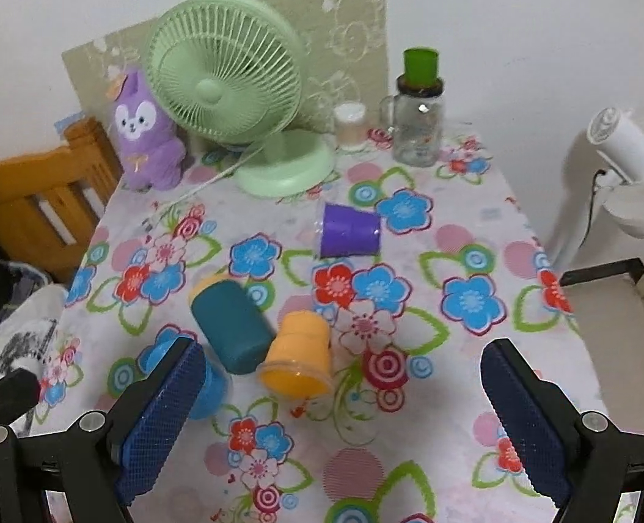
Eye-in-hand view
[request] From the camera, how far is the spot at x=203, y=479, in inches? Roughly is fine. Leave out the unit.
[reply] 13
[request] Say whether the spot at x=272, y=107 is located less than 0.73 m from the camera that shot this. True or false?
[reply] true
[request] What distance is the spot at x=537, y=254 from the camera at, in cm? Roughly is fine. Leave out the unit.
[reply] 45
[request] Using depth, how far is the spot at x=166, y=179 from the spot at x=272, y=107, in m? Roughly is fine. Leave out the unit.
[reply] 0.30
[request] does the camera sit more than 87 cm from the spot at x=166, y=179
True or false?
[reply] false
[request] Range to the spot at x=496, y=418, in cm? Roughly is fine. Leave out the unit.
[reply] 33
